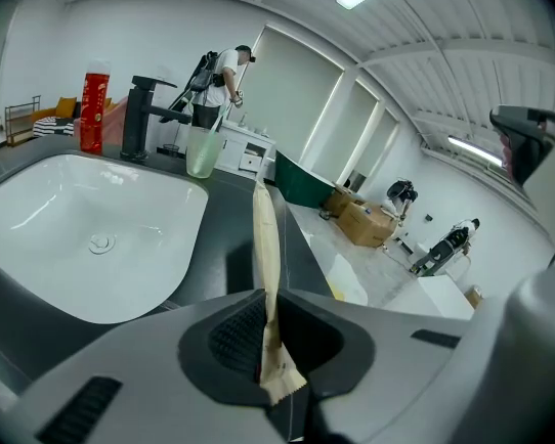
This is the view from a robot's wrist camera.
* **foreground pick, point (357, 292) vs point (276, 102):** point (357, 292)
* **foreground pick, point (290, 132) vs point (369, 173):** point (290, 132)
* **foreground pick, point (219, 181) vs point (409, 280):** point (219, 181)
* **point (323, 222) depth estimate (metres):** 2.53
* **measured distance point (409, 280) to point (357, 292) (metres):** 2.22
